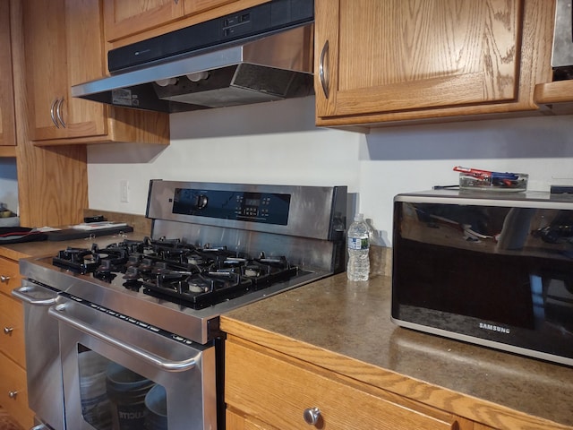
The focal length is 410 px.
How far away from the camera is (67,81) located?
187 cm

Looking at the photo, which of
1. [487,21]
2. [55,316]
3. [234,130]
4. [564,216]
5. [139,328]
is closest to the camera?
[564,216]

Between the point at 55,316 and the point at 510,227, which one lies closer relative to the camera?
the point at 510,227

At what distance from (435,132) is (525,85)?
397 millimetres

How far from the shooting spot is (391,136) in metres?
1.23

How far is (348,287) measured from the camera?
3.74ft

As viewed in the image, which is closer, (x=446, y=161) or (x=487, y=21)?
(x=487, y=21)

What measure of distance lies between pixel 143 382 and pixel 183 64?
2.79 ft

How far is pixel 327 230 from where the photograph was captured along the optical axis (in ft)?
4.06

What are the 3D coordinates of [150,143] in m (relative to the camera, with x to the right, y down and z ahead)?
(-0.63, -0.33, 1.91)

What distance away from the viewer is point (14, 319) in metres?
1.62

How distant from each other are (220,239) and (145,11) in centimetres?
84

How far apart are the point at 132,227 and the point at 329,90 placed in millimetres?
1436

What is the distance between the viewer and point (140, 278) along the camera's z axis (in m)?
1.16

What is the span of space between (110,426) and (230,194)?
807mm

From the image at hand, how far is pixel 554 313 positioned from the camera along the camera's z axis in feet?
2.19

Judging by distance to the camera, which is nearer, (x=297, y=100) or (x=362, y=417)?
(x=362, y=417)

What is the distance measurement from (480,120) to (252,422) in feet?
2.96

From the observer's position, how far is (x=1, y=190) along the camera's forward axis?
2609mm

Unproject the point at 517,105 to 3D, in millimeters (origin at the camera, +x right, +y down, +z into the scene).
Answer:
(428, -204, 769)

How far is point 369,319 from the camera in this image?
0.89 metres

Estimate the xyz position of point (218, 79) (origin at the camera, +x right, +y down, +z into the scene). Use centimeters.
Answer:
(-22, -44, 134)

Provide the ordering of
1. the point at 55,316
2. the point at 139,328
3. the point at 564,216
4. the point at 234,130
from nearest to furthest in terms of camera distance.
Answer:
the point at 564,216
the point at 139,328
the point at 55,316
the point at 234,130
